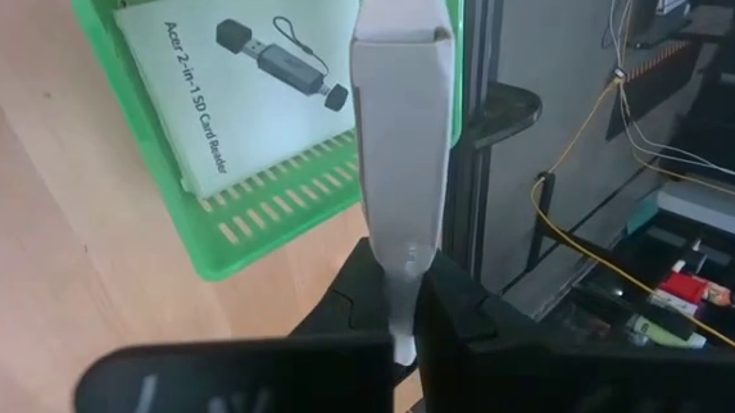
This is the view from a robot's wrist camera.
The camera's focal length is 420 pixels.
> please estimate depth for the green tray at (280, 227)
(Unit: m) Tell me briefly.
Looks like 0.182 meters.
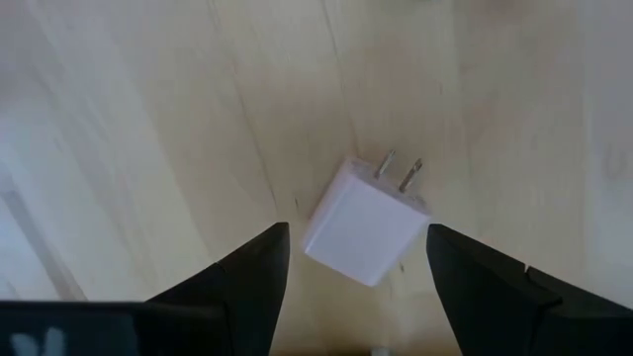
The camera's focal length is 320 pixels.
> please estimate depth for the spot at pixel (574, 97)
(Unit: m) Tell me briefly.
Looks like 0.131 meters.
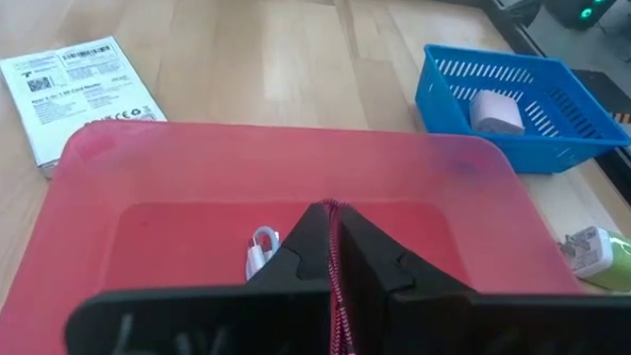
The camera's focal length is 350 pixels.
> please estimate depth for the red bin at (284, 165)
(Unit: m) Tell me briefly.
Looks like 0.219 meters.
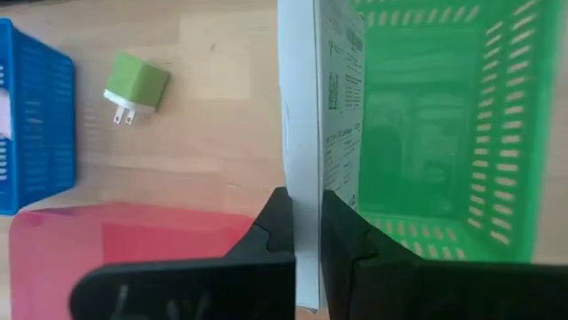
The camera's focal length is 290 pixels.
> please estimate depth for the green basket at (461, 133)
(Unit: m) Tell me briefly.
Looks like 0.175 meters.
